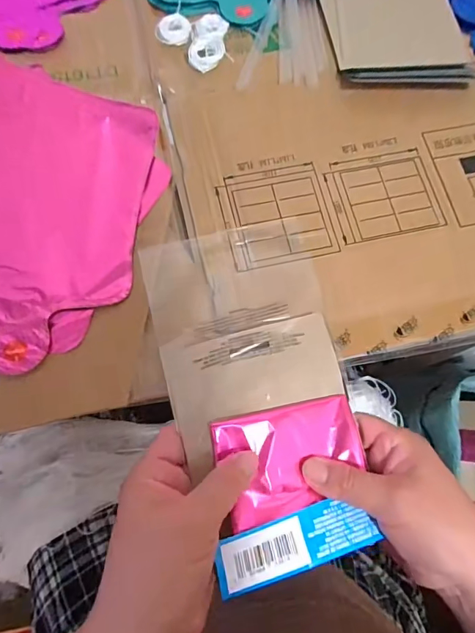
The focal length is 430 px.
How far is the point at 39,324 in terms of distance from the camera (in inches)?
11.46

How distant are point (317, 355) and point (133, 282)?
139 millimetres

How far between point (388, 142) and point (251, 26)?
0.166 m

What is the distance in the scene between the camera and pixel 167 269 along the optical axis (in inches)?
12.34

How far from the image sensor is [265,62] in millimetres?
372

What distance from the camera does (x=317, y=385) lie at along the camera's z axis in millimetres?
283

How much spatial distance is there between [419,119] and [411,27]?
0.107 meters

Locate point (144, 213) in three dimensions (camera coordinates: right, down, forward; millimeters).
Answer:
(-71, -79, 326)

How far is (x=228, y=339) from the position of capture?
291 millimetres

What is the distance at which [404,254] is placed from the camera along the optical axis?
324mm

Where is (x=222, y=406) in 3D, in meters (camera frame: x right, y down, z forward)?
(-0.009, 0.057, 0.268)

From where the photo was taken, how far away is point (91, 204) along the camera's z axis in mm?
324

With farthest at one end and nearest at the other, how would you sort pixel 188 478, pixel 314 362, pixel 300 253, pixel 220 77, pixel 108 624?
pixel 220 77 → pixel 300 253 → pixel 314 362 → pixel 188 478 → pixel 108 624

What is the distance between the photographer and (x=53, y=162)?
33.6 centimetres

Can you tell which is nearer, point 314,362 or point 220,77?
point 314,362

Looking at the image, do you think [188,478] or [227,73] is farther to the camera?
[227,73]

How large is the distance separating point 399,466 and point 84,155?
0.319 m

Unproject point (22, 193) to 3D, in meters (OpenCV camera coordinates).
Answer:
(-0.166, -0.095, 0.329)

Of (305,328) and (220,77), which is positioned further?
(220,77)

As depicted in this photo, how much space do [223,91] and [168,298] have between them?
7.57 inches

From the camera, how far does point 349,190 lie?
339mm

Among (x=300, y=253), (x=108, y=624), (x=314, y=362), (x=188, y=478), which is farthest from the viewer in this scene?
(x=300, y=253)

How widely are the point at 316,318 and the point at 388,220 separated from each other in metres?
0.105
